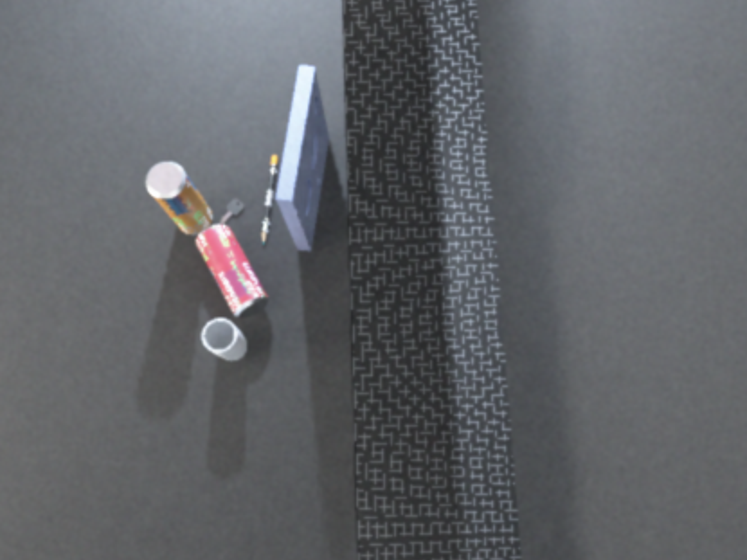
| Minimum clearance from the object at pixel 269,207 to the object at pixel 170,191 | 78 mm |
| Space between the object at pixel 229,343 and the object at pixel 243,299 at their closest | 18 mm |
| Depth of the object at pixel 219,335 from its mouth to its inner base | 68 mm |
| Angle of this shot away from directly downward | 18° |
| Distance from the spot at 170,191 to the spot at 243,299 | 171 mm |
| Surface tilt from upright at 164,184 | 88° |
